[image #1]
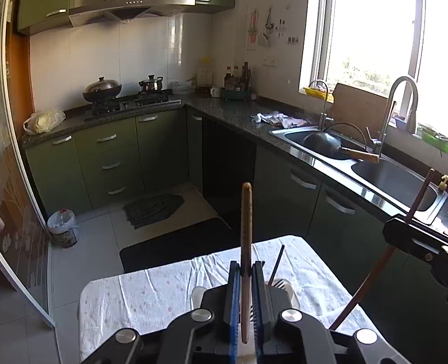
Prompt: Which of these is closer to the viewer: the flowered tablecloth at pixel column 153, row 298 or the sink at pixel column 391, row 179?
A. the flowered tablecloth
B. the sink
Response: A

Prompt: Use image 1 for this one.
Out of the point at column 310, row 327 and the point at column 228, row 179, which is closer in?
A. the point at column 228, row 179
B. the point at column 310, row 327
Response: B

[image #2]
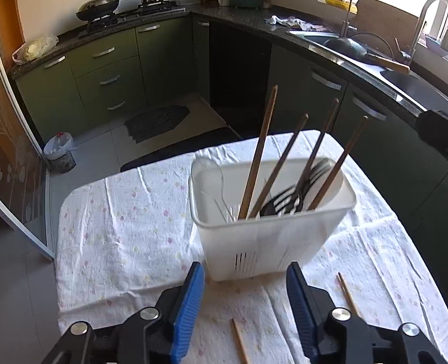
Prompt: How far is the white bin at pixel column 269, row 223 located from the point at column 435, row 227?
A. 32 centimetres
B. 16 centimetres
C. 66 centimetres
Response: C

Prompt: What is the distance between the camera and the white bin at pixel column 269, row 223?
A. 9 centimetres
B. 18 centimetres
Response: B

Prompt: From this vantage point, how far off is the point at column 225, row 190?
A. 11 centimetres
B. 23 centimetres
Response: B

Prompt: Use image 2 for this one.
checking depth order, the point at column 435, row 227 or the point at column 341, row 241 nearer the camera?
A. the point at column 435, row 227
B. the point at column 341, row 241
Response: B

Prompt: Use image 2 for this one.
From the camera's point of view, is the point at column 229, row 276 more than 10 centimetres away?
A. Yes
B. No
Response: A

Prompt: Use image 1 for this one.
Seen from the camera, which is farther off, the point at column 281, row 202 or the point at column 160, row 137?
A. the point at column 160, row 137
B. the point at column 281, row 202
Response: A

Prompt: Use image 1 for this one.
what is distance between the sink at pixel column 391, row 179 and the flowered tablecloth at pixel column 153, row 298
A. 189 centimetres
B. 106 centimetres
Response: B

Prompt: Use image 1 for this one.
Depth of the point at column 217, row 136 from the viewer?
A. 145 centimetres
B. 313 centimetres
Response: A

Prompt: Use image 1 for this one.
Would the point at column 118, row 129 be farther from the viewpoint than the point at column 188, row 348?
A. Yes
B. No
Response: A

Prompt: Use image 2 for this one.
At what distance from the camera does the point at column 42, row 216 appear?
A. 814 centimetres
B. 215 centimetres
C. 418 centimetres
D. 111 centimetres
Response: D

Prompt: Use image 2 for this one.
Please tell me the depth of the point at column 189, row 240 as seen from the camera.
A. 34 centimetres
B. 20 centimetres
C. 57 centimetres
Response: A

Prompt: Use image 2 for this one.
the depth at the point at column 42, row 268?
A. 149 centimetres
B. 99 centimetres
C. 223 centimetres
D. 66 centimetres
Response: B

